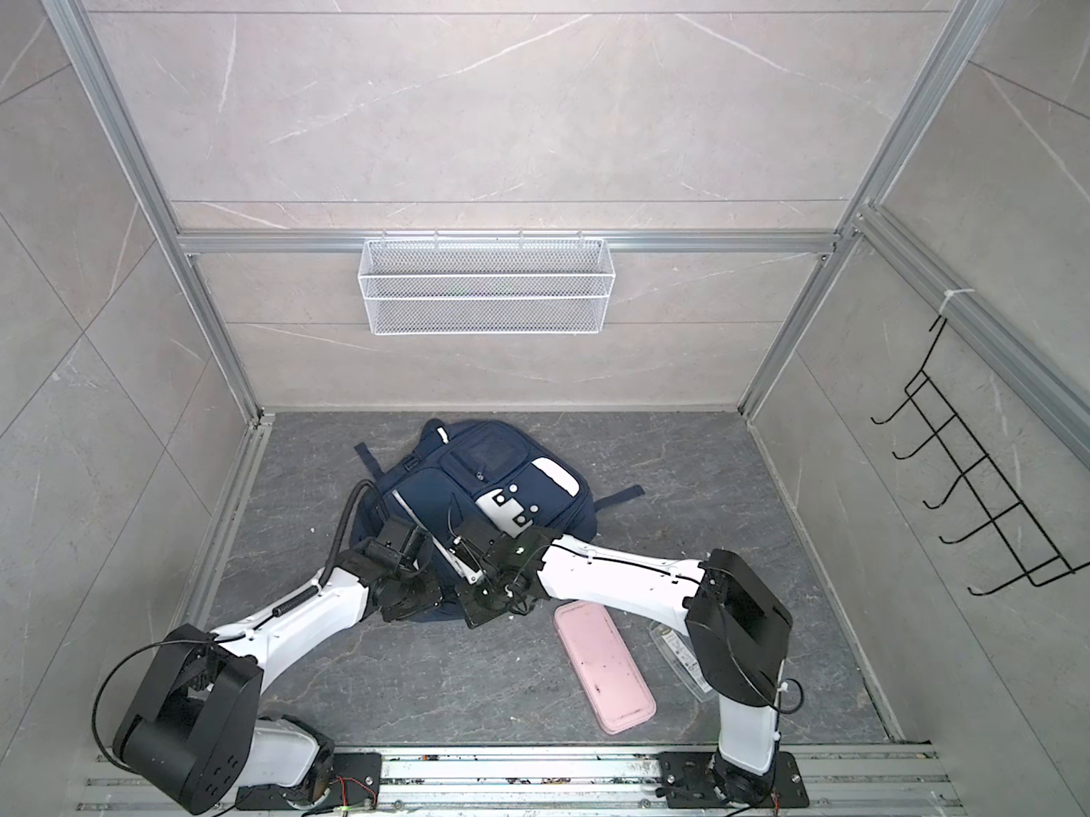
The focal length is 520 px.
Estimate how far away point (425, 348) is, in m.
1.139
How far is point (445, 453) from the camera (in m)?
1.074
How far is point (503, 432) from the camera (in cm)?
111.2
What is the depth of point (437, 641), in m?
0.886
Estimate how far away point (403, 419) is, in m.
1.220
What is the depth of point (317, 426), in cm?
121.2
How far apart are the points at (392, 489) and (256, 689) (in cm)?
59.4
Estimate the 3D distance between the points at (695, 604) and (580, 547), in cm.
14.8
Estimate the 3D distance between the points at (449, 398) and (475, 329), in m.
0.304
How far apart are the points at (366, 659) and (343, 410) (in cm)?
60.9
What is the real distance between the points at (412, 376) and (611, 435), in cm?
47.6
